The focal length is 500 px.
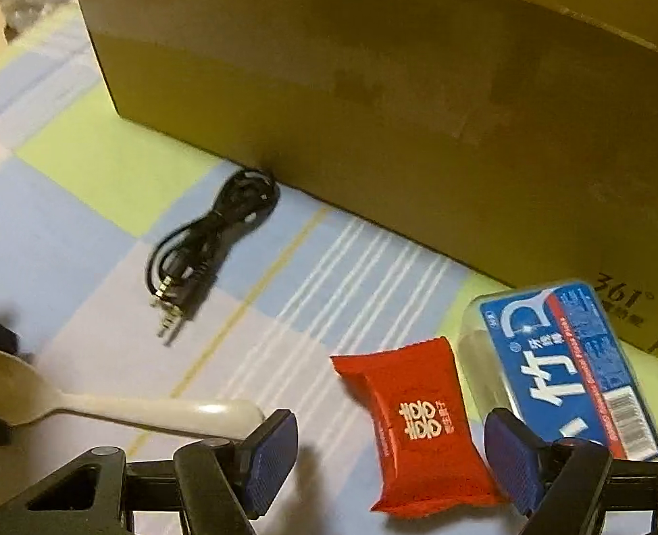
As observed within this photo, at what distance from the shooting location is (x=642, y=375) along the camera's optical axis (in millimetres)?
177

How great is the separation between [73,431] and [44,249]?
102 millimetres

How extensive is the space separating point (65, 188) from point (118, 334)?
109 millimetres

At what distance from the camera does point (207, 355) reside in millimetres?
195

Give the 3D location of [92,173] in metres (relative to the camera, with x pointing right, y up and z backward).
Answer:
(-0.136, 0.054, -0.260)

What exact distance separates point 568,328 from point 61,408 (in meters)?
0.202

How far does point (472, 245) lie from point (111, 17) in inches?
8.34

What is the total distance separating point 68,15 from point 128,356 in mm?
392

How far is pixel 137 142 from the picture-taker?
0.271 metres

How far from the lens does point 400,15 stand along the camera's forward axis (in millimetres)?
140

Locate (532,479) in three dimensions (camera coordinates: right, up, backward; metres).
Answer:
(0.039, -0.042, -0.086)

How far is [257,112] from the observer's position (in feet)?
0.700

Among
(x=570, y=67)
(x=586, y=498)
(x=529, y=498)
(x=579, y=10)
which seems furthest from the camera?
(x=579, y=10)

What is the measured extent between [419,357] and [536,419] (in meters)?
0.049

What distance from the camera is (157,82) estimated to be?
0.779ft

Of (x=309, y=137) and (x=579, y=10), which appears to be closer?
(x=309, y=137)

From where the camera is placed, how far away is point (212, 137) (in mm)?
248

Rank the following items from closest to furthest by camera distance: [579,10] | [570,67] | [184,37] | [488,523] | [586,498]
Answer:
[586,498]
[570,67]
[488,523]
[184,37]
[579,10]

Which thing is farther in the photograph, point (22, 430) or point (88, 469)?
point (22, 430)

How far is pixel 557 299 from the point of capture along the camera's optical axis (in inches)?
6.63

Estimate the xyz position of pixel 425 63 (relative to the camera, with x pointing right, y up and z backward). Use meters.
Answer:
(0.029, 0.066, -0.148)

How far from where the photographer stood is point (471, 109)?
151 mm

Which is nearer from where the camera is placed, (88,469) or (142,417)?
(88,469)
